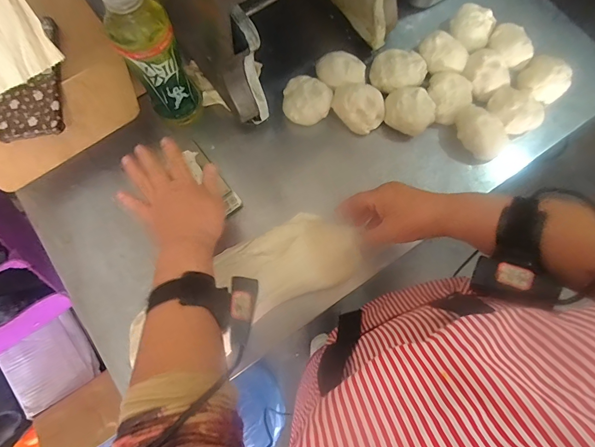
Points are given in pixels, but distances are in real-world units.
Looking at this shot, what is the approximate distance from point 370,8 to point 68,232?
534 mm

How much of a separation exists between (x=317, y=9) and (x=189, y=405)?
0.630 m

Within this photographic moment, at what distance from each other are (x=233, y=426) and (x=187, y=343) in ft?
0.254

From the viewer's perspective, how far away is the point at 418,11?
0.632 metres

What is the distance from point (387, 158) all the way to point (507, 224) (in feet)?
0.777

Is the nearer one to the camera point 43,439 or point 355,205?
point 355,205

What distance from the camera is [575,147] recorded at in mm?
1437

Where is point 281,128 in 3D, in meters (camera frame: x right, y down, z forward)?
(-0.026, -0.149, 0.576)

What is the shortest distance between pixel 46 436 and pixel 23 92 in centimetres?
51.8

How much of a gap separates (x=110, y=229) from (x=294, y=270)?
0.915 ft

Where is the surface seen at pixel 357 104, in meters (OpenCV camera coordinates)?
(0.087, -0.171, 0.530)

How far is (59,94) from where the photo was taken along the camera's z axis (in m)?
0.472

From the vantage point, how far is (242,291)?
39.1cm

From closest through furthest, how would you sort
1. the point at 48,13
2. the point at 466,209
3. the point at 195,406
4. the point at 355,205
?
1. the point at 195,406
2. the point at 466,209
3. the point at 355,205
4. the point at 48,13

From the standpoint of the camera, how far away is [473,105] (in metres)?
0.565

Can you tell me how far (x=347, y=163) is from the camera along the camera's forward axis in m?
0.591

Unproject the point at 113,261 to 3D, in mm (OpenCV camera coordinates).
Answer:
(-258, 53, 520)

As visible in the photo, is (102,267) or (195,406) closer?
(195,406)

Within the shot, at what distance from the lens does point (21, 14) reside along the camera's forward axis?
30.9 cm

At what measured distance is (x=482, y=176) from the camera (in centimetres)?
54.0

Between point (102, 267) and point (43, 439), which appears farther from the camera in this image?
point (43, 439)

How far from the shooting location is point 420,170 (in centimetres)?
54.9

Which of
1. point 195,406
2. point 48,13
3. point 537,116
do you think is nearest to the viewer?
point 195,406
